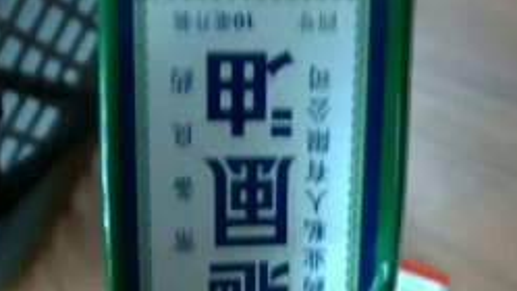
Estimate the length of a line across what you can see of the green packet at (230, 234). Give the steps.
Real span ≈ 3.1 cm
Opposite edges: (107, 229), (397, 242)
Span in pixels = sqrt((397 - 107)^2 + (242 - 229)^2) = 290 px
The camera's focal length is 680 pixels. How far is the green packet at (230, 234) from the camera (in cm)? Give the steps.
Distance from the camera = focal length * real span / span in pixels = 680 * 3.1 / 290 = 7.3 cm
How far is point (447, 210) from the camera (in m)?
0.425
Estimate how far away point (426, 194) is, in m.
0.435
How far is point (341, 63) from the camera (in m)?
0.070
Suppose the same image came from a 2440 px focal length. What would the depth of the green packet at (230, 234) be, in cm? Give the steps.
Distance from the camera = focal length * real span / span in pixels = 2440 * 3.1 / 290 = 26.1 cm
